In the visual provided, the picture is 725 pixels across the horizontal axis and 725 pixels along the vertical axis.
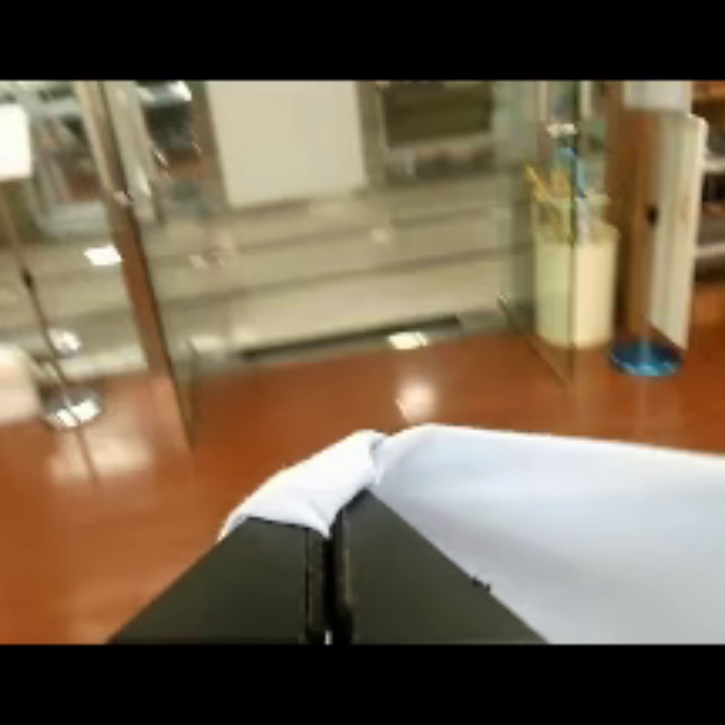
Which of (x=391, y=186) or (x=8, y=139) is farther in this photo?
(x=391, y=186)

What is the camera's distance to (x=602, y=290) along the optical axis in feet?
8.586

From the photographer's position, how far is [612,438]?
86.93 inches

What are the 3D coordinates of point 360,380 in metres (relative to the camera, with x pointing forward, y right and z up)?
(2.648, -0.006, -0.061)

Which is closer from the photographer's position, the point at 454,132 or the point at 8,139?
the point at 8,139

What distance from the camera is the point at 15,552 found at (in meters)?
2.056

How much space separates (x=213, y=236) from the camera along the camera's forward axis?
99.90 inches

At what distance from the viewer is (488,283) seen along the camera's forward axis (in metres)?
2.849

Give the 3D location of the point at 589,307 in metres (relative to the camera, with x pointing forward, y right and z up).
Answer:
(2.634, 0.732, 0.179)

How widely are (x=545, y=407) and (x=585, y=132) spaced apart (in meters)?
0.908

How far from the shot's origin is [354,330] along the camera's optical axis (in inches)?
111.52

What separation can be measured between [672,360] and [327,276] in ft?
3.709

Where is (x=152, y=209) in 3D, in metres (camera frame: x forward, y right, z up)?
(2.436, -0.636, 0.464)

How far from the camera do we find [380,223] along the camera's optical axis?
8.849ft

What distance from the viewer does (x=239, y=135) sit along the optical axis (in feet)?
7.887

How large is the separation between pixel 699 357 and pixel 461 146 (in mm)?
998

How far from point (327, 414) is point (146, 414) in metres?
0.601

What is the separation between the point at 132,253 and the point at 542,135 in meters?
1.332

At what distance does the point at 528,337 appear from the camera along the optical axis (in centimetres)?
279.7

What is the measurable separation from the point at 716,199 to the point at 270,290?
1513 mm
